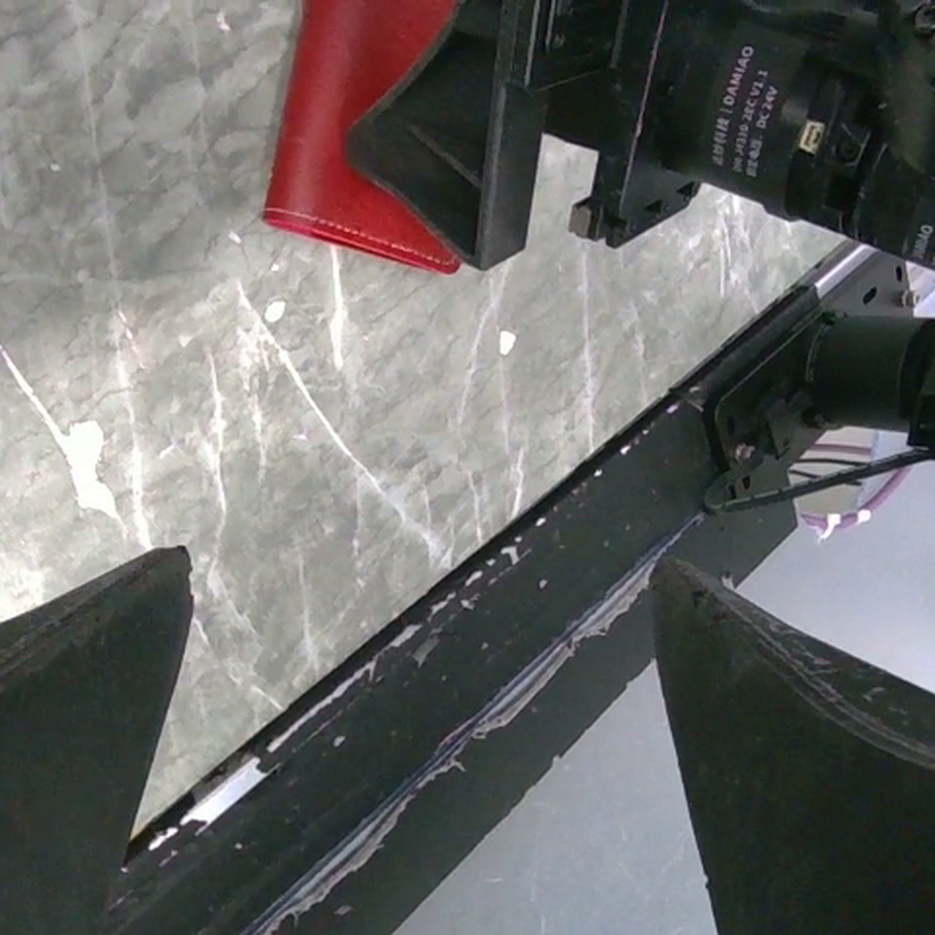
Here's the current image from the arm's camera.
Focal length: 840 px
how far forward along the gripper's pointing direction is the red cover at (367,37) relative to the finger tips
21.6 centimeters.
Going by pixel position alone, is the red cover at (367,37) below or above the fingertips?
Above.
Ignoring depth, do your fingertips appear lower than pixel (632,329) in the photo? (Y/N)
Y.
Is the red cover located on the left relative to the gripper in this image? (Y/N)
Y.
